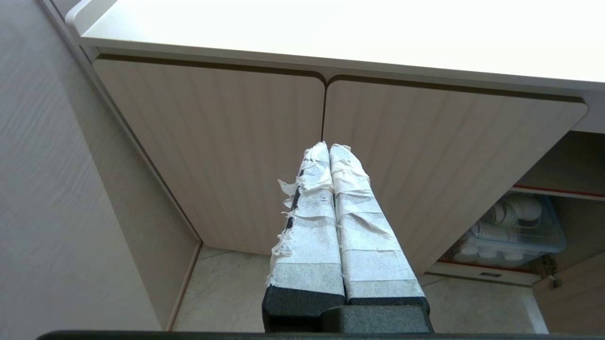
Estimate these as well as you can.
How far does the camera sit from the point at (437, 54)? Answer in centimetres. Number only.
48.4

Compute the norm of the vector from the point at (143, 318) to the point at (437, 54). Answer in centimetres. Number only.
101.6

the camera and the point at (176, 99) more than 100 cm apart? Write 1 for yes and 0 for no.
0

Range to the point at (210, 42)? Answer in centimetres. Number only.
49.1

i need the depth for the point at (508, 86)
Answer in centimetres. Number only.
48.0

